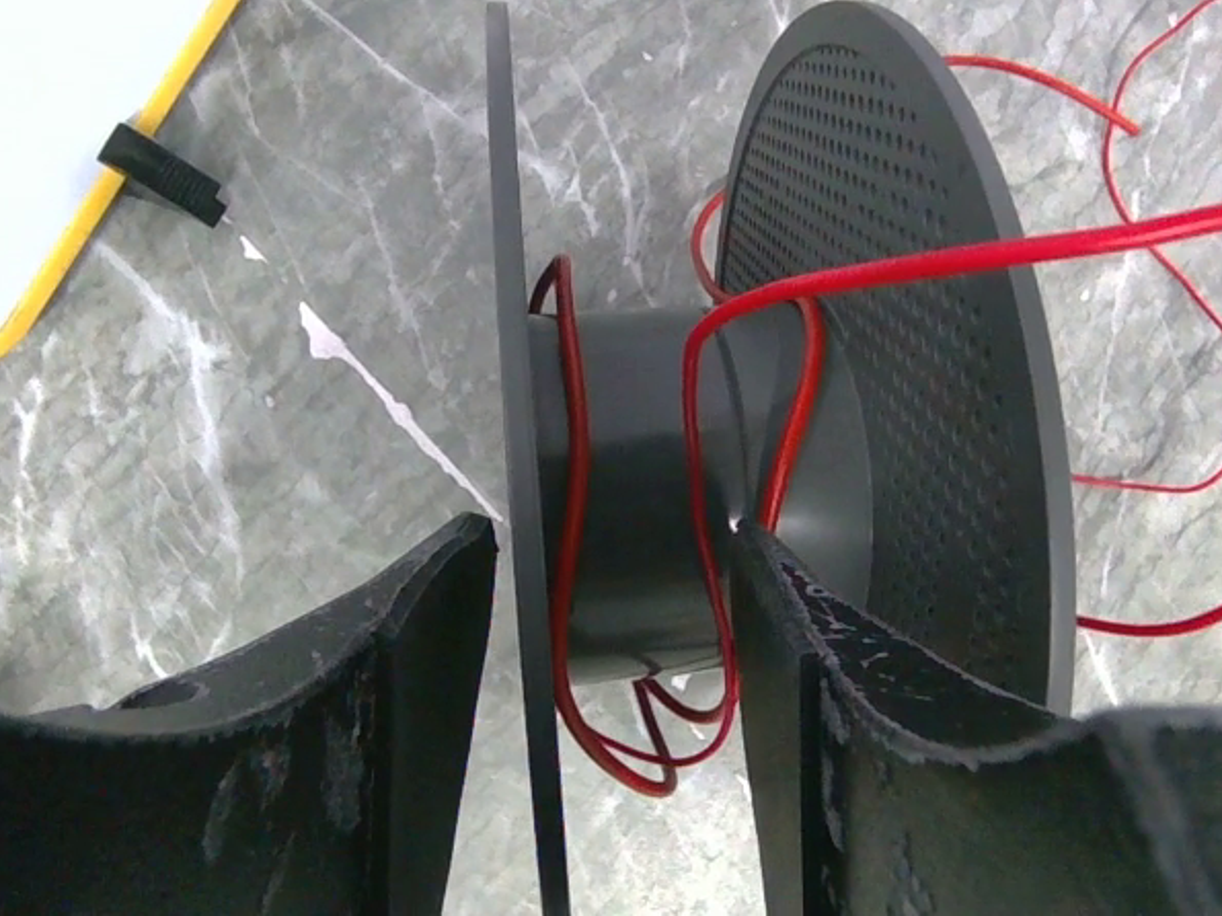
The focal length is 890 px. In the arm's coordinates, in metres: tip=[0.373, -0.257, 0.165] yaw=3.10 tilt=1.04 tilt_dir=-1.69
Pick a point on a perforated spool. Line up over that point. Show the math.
Perforated spool: pixel (863, 175)
Going straight down, the gripper lands at: (605, 534)
Gap right in the picture: about 0.042 m
Gap up in the picture: about 0.062 m
Picture right, in the arm's axes = (cos(yaw), sin(yaw)) = (cos(3.10), sin(3.10)) = (-0.999, 0.042)
Picture up, in the arm's axes = (-sin(yaw), cos(yaw)) = (-0.042, -0.999)
Move = gap right * picture right + gap up * picture up = 0.042 * (-0.999, 0.042) + 0.062 * (-0.042, -0.999) = (-0.045, -0.060) m
New position = tip + move = (0.373, -0.257) + (-0.045, -0.060) = (0.328, -0.317) m
Distance to move = sqrt((-0.045)^2 + (-0.060)^2) = 0.075 m
Lined up already (within 0.02 m)? 0.075 >= 0.02, so no
